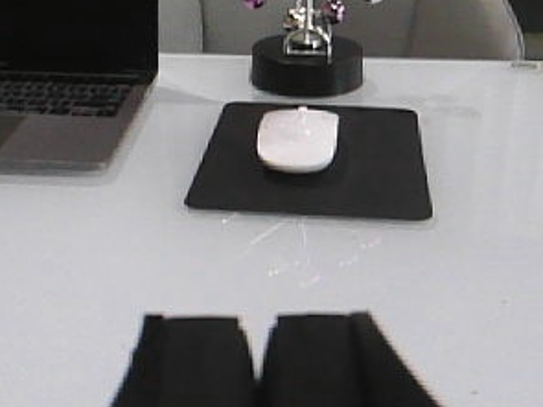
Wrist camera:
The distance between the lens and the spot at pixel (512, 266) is 53.8 centimetres.
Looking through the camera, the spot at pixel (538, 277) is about 52.8 centimetres away.
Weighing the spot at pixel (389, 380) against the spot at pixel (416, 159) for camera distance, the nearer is the spot at pixel (389, 380).
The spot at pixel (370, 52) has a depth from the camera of 102.0 centimetres.
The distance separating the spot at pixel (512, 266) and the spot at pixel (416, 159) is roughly 15.5 centimetres.
